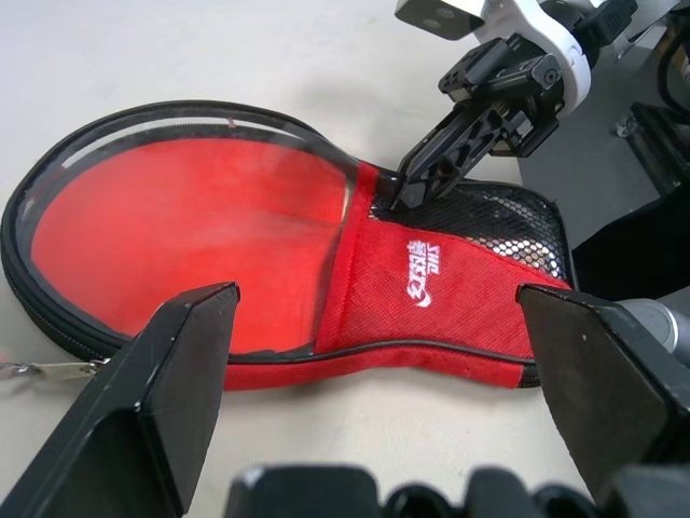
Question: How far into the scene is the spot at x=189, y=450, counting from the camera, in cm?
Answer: 7.0 centimetres

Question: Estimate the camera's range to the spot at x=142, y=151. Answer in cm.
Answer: 22.6 centimetres

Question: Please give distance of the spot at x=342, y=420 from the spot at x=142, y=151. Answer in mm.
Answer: 172 millimetres

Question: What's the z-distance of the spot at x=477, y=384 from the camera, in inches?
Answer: 7.6 inches

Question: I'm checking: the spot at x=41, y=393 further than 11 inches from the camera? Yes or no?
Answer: no

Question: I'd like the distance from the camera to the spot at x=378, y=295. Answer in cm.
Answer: 18.3 centimetres

